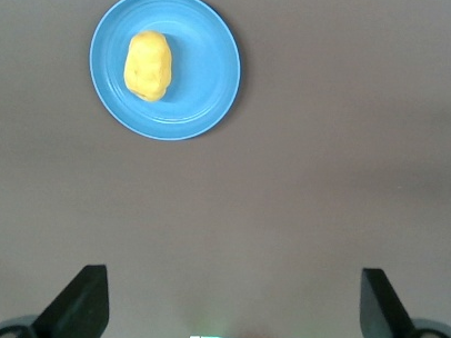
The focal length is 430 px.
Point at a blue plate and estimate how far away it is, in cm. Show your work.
Pixel: (201, 91)
Endpoints: (90, 65), (239, 65)
Apparent size = 239 - 90 = 149 px
True size ≈ 19.9 cm
Distance from the camera = focal length * true size / apparent size = 430 * 19.9 / 149 = 57.4 cm
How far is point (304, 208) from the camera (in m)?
0.633
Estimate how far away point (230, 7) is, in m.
0.558
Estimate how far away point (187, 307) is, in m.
0.693
